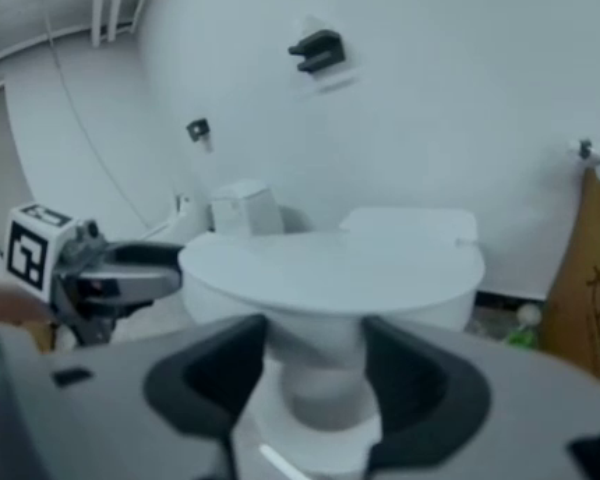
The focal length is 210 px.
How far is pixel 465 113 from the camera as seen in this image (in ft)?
1.446

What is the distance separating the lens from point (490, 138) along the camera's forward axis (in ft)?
1.415

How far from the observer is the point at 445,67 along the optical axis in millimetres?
399

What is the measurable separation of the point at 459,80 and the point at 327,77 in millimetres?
463

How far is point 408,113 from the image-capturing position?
0.553m

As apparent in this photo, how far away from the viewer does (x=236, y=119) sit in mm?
1109

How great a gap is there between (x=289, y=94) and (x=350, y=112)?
315 millimetres

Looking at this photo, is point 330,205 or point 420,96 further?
point 330,205

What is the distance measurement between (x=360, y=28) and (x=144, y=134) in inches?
98.80

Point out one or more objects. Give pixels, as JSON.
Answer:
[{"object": "lid", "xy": [335, 267]}]

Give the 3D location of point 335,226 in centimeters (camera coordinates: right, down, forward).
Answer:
(18.3, -6.7, 106.4)

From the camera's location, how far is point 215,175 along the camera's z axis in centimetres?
166.0

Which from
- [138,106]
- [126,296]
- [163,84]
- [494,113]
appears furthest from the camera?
[138,106]

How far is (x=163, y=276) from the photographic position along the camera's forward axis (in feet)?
0.566

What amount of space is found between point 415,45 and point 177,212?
1.918m

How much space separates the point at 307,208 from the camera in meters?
1.128

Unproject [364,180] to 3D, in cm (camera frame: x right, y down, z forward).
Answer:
(26.4, -23.9, 80.5)

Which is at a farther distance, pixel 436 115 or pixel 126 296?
pixel 436 115
